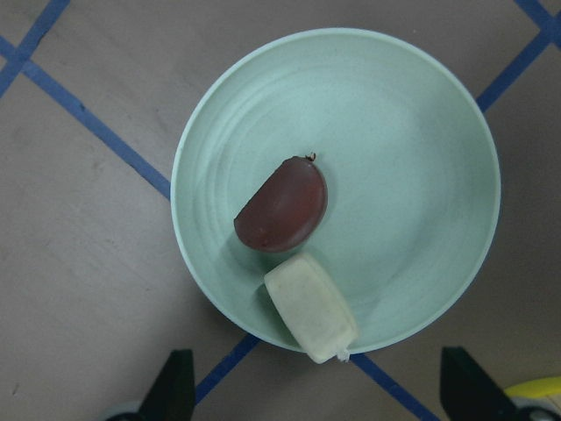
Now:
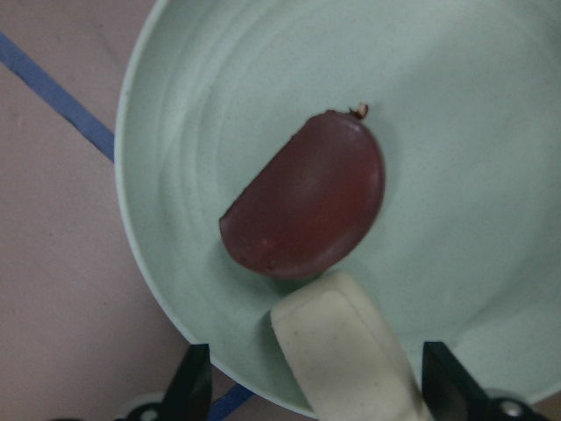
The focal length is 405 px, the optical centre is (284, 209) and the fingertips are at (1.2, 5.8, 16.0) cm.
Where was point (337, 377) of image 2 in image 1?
[305, 310]
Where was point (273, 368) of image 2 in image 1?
[265, 321]
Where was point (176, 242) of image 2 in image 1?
[202, 240]
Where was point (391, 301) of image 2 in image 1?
[338, 274]
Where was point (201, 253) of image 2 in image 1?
[217, 247]
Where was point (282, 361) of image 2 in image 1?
[271, 316]
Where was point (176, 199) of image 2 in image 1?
[203, 213]
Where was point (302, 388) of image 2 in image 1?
[285, 320]
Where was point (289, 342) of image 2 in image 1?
[276, 292]
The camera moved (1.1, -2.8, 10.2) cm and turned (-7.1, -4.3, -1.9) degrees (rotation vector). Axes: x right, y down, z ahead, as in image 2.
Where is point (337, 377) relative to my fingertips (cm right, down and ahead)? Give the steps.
In image 1: (305, 310)
Lens distortion: small
Without the rotation = (305, 310) rotated by (7.1, 4.3, 1.9) degrees = (332, 260)
Shift in y = 260 - 377 = -117 px
Pixels from centre = 260 - 209 = 51 px
Depth = (focal length · move down - pixels from centre · move ahead) / shift = (405 · (-2.8) - 51 · 10.2) / (-117) = (-1134 - 520.2) / (-117) = -1654.2 / (-117) = 14.1 cm
Right of the camera = (x - centre x) · depth / focal length = (337 - 284) · 14.1 / 405 = 1.8 cm
Down from the camera = (y - centre y) · depth / focal length = (377 - 209) · 14.1 / 405 = 5.8 cm
Offset = (right, down, depth) - fingertips = (1.8, 5.8, 14.1) - (1.2, 5.8, 16.0) = (0.6, 0.0, -1.9) cm
Would closing now pinch that exact spot? yes
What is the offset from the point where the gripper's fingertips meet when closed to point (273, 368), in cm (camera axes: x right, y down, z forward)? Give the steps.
In image 1: (265, 321)
Lens distortion: small
Without the rotation = (265, 321) rotated by (7.1, 4.3, 1.9) degrees = (293, 268)
Shift in y = 268 - 368 = -100 px
Pixels from centre = 268 - 209 = 59 px
Depth = (focal length · move down - pixels from centre · move ahead) / shift = (405 · (-2.8) - 59 · 10.2) / (-100) = (-1134 - 601.8) / (-100) = -1735.8 / (-100) = 17.4 cm
Right of the camera = (x - centre x) · depth / focal length = (273 - 284) · 17.4 / 405 = -0.5 cm
Down from the camera = (y - centre y) · depth / focal length = (368 - 209) · 17.4 / 405 = 6.8 cm
Offset = (right, down, depth) - fingertips = (-0.5, 6.8, 17.4) - (1.2, 5.8, 16.0) = (-1.7, 1.0, 1.4) cm
Would closing now pinch that exact spot? maybe
